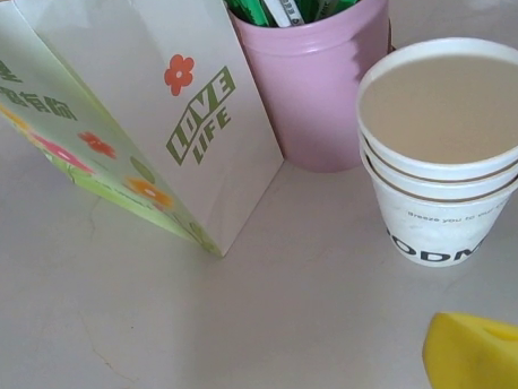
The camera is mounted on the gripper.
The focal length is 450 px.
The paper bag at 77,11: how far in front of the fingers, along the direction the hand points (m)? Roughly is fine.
Along where the gripper points, the separation between its tips and the paper bag at 77,11 is 0.14 meters.
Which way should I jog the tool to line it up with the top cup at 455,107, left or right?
Relative to my fingers, the top cup at 455,107 is on my right.
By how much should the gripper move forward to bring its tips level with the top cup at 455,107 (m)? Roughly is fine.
Along the gripper's pointing direction, the top cup at 455,107 lies ahead of the fingertips by 0.15 meters.
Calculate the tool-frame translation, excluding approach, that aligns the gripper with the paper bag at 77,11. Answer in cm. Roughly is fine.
Aligning the claw with the paper bag at 77,11 in the gripper's own frame takes 5 centimeters to the left and 5 centimeters up.
